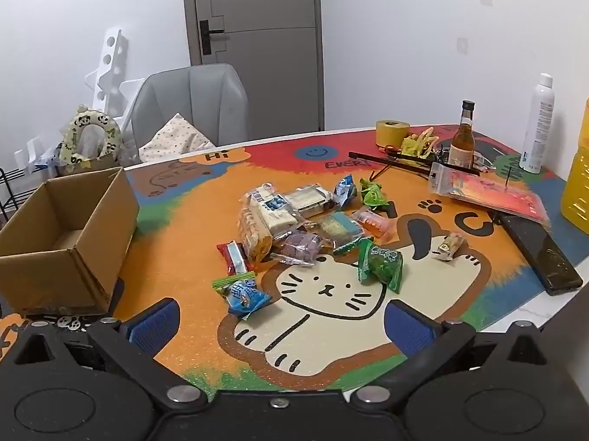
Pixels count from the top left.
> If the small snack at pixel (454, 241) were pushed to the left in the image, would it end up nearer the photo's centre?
yes
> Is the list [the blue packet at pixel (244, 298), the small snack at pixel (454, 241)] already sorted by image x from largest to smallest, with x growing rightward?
no
